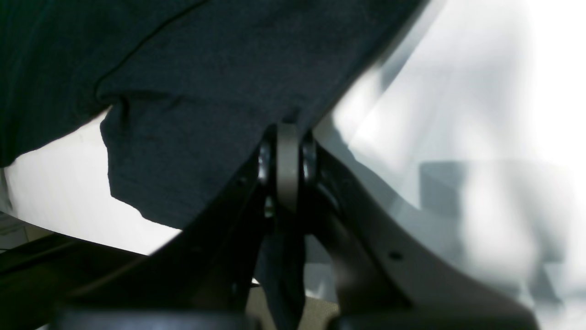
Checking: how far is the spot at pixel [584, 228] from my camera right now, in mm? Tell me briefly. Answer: Relative to the camera, the spot at pixel [584, 228] sits at a depth of 93 mm.
